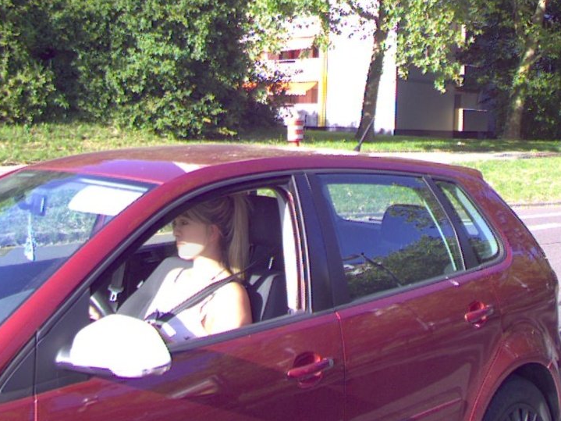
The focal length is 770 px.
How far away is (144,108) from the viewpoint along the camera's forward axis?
21.7 m

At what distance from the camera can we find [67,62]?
21.8 meters

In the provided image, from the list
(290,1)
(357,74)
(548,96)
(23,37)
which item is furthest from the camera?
(357,74)

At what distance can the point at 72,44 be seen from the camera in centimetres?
2134

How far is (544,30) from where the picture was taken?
36012 mm

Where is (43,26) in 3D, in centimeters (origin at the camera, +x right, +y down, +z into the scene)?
(-669, -499, 2105)

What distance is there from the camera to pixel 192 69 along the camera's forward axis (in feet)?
72.2

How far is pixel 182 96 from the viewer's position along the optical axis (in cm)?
2235

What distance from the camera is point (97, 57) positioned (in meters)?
21.0

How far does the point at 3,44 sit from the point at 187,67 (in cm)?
515

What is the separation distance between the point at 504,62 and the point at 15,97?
100 feet

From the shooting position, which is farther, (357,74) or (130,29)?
(357,74)

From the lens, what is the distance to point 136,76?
21299mm

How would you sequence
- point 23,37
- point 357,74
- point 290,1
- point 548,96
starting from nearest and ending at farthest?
point 23,37 → point 290,1 → point 548,96 → point 357,74

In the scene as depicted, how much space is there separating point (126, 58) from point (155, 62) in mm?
815

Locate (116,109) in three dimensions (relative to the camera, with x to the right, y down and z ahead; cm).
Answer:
(-467, -274, 2154)

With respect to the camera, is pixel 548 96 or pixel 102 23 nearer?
pixel 102 23

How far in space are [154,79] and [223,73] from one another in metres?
2.39

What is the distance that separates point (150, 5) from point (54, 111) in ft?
13.3

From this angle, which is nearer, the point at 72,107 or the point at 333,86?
the point at 72,107

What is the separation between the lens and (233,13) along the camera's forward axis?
23437 mm

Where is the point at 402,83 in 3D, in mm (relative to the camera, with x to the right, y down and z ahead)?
(7017, -7149, 45321)

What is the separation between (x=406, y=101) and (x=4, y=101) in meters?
30.2
